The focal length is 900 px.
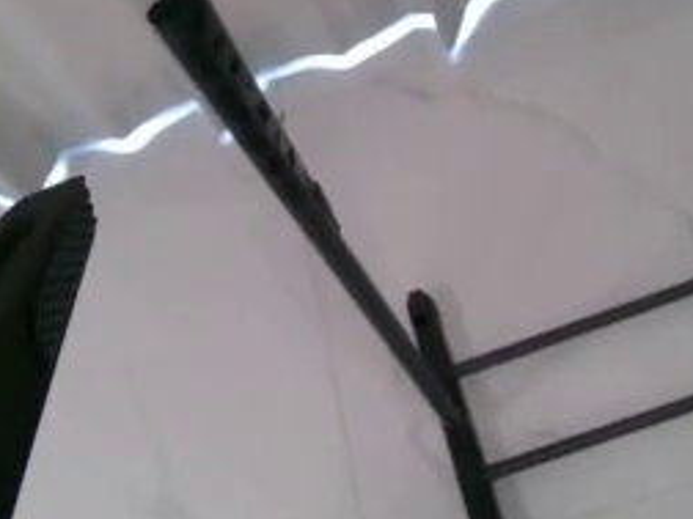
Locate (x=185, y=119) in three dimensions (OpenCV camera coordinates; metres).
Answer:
(-0.278, -0.243, 1.548)

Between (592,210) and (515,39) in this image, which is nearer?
(592,210)

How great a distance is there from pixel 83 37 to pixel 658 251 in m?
0.907

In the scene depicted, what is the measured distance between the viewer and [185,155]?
4.992 ft

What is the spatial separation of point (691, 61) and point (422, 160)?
1.385 ft

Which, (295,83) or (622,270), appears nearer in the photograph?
(622,270)

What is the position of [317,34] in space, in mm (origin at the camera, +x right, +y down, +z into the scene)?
(-48, -377, 1487)

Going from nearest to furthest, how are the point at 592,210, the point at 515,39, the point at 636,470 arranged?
the point at 636,470, the point at 592,210, the point at 515,39

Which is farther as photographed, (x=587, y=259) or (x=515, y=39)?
(x=515, y=39)

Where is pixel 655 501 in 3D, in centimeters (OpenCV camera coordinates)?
(34.7, 27.1, 100.6)

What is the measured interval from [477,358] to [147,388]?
1.587 ft

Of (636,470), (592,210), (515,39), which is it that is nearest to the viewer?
(636,470)

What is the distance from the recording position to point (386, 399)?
1176 mm

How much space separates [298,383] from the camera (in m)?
1.234

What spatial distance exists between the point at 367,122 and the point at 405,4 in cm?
21.3

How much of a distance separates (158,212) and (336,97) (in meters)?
0.351

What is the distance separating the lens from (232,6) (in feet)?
4.605

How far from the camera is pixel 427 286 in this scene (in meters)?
1.248

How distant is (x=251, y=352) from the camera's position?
50.44 inches

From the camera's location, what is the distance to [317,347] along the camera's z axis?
4.112 ft

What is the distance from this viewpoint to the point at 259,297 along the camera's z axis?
1.327 metres

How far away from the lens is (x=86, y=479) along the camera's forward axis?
4.132 feet

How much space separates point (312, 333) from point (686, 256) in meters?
0.511
